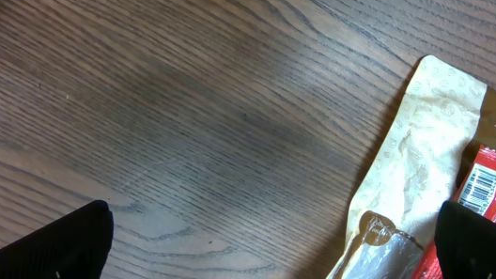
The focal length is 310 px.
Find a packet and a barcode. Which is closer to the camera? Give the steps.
Packet: pixel (455, 116), depth ≈ 18.6 cm
Barcode: pixel (478, 193), depth ≈ 16.1 cm
Compare the depths: 16.1 < 18.6
Closer: barcode
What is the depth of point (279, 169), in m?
0.195
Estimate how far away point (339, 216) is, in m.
0.203
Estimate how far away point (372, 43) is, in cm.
17.9
